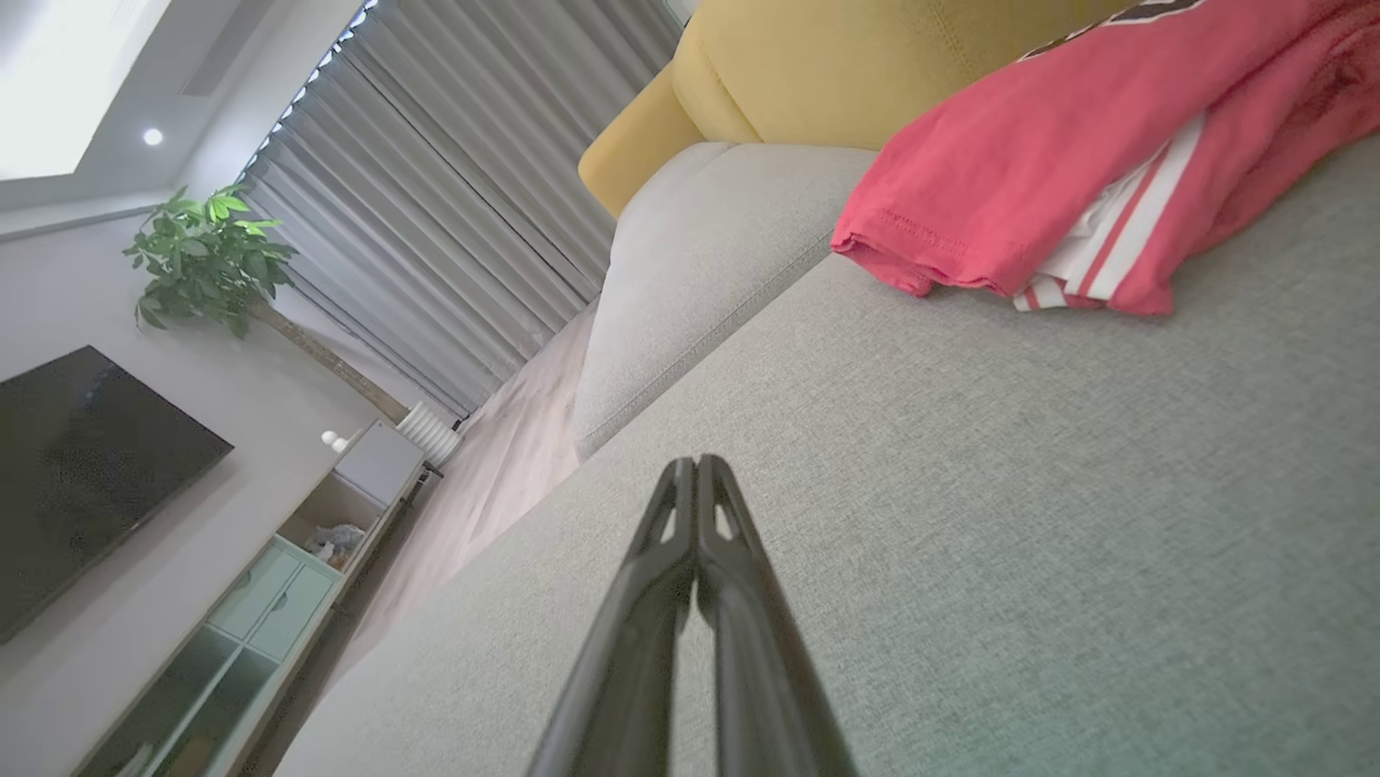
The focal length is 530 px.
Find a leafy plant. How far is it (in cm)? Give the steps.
Location: (205, 255)
Edges: (152, 326), (250, 212)
Size in pixels = √((250 - 152)² + (326 - 212)²) = 150 px
Real size ≈ 78.8 cm
Depth = focal length · real size / size in pixels = 530 · 78.8 / 150 = 278.4 cm
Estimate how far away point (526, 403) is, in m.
2.828
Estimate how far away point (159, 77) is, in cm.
245.6
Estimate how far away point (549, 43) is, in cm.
297.4
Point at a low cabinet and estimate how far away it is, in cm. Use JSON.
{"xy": [270, 604], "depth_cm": 192.6}
